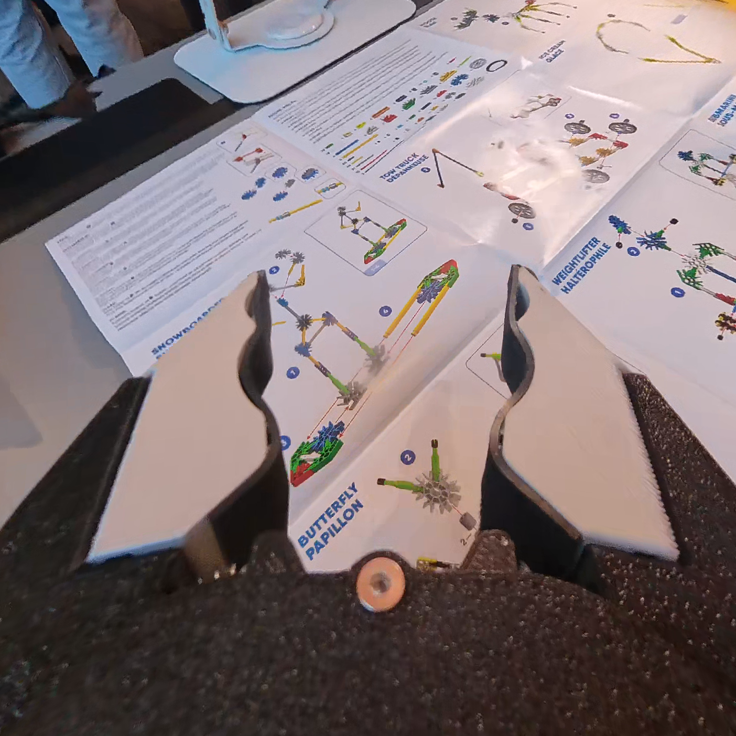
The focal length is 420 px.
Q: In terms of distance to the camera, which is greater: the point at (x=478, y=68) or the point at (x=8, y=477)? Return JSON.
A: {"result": "point at (x=478, y=68)"}
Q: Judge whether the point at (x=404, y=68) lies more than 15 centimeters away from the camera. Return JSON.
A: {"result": true}
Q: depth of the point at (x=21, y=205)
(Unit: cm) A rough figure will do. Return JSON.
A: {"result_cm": 34}
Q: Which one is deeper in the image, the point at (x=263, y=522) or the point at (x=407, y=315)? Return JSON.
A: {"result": "point at (x=407, y=315)"}
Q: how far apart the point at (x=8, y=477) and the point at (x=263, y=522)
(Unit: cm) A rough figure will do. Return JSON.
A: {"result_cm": 23}
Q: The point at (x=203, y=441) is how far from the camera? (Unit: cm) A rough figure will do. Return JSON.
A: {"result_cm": 8}
